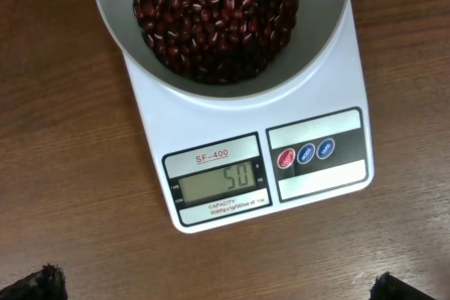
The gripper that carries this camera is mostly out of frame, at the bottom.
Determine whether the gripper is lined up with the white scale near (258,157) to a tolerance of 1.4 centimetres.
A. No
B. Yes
A.
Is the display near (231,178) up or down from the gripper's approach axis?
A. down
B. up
A.
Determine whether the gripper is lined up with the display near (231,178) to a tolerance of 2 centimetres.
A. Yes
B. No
B.
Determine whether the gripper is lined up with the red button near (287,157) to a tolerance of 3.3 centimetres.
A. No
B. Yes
A.
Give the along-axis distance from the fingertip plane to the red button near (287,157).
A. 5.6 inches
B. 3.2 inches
A.
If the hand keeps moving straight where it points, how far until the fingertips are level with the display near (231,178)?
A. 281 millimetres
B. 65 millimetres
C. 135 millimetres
C.
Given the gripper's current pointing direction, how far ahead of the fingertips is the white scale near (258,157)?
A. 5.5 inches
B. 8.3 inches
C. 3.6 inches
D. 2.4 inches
A.
